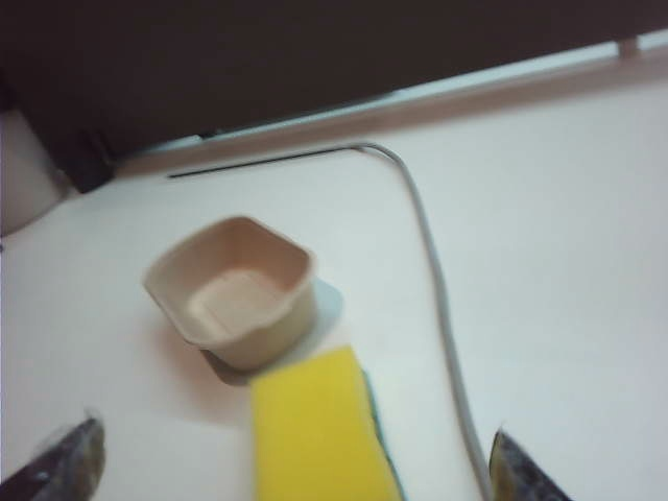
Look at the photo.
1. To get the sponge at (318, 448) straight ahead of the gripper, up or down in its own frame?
down
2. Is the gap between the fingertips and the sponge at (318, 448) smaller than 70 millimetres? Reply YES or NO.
NO
